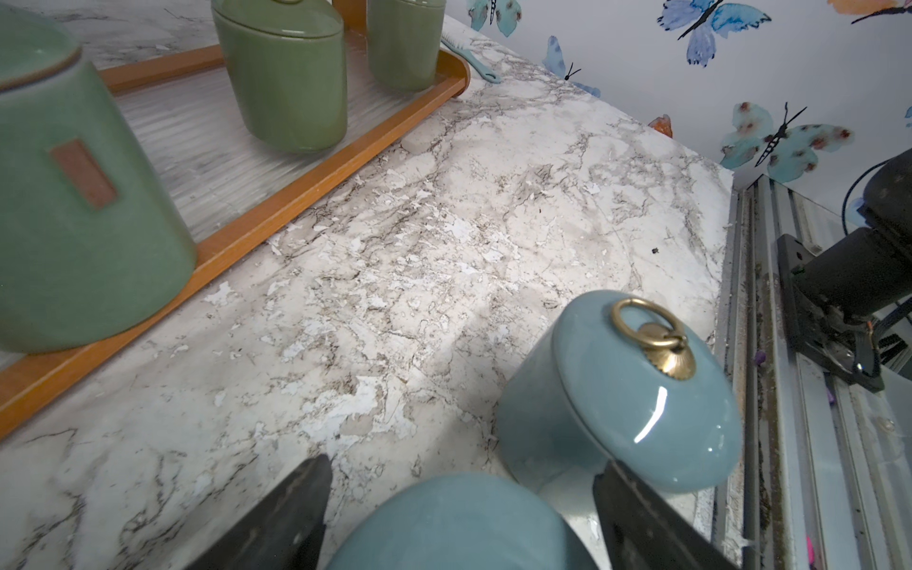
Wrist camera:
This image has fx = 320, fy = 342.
As the gripper's camera sees it, which way, up or down, to aim at the blue-grey canister near (619, 388)? Use a full sentence.
For pointing at the blue-grey canister near (619, 388), the required shift in the wrist image is up.

Where is the blue-grey canister near (619, 388) left-right relative to the gripper fingers, and how far? I need it in m. Use a full sentence.
The left/right displacement of the blue-grey canister near (619, 388) relative to the tool tip is 0.051 m to the right.

Lining up with the sage canister near (403, 22) — what's the left/right and up/down move for the gripper? I need it in m. Use a full sentence.
For a straight-on approach to the sage canister near (403, 22), shift the end effector 0.051 m to the left and 0.159 m up.

What's the distance from my viewpoint to the blue-grey canister near (619, 388)? I need it in m. Use a full sentence.
By my estimate, the blue-grey canister near (619, 388) is 0.103 m from the camera.

